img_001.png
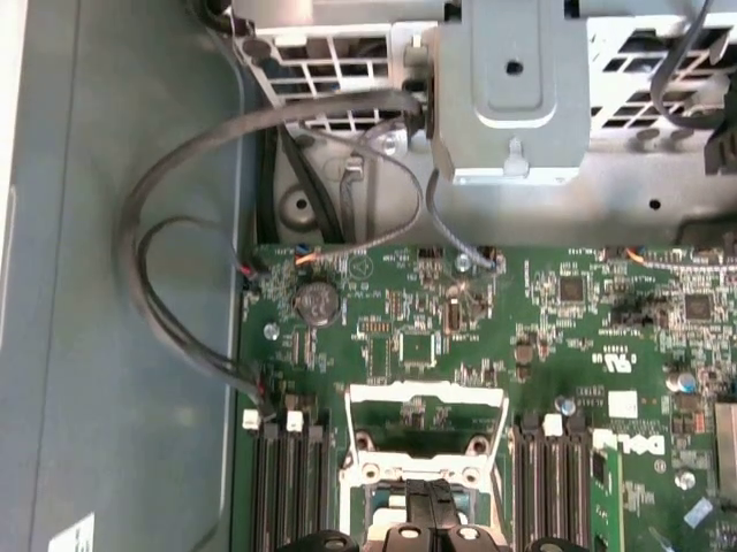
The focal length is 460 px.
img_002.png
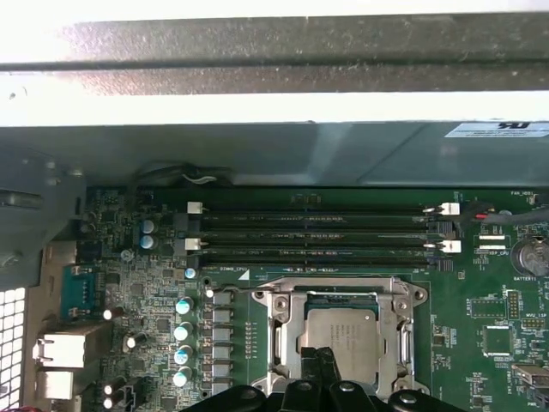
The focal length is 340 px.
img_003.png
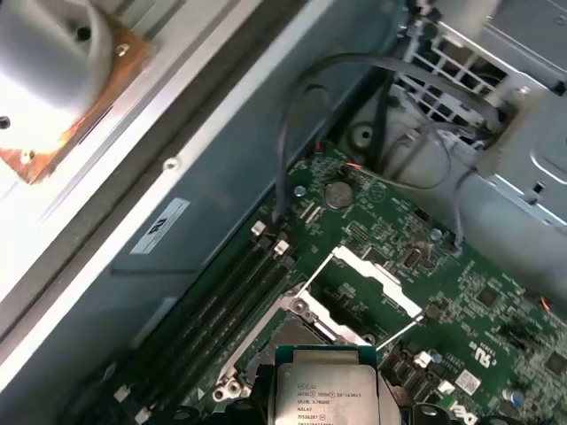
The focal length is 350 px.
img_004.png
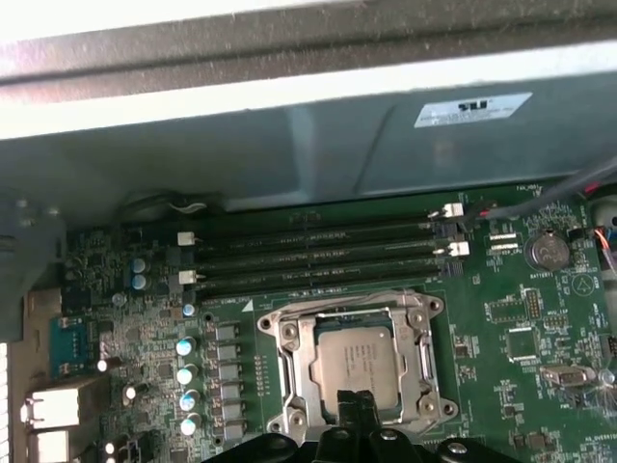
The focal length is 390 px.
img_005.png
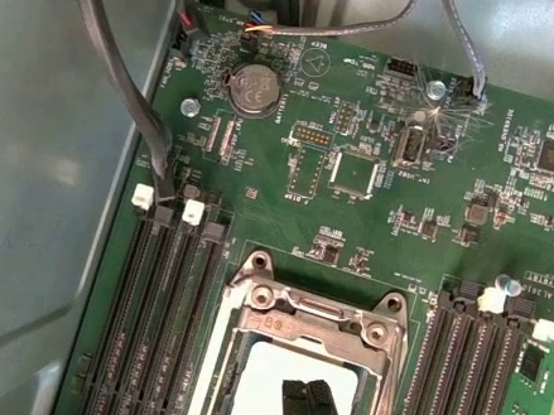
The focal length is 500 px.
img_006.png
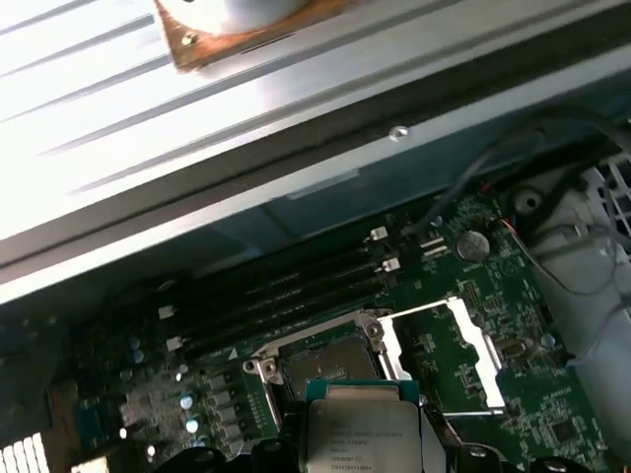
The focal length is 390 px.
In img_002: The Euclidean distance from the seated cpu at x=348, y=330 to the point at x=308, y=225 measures 6.4cm.
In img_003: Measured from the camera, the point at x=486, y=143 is 19.5cm away.
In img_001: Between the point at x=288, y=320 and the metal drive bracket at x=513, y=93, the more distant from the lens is the point at x=288, y=320.
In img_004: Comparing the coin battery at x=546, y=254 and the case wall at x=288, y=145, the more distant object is the coin battery.
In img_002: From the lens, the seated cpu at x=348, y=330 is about 19.2cm away.
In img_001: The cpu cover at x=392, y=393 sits 22.0cm from the camera.
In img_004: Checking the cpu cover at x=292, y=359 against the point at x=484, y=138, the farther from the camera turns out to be the cpu cover at x=292, y=359.
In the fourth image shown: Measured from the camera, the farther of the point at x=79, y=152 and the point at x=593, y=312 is the point at x=593, y=312.
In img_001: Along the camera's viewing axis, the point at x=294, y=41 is 16.5cm out.
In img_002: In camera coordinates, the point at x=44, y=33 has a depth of 6.0cm.
